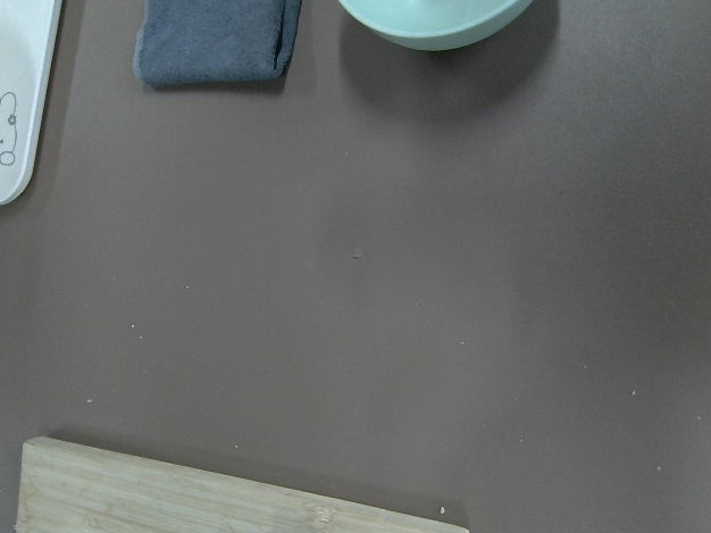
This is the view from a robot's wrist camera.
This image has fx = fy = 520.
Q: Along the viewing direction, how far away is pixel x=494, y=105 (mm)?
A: 314 mm
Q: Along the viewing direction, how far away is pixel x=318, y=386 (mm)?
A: 338 mm
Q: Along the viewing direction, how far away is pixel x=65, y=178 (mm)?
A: 425 mm
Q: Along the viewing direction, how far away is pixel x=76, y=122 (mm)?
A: 426 mm
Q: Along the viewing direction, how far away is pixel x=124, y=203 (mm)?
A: 403 mm
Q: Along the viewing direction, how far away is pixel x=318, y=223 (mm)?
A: 347 mm
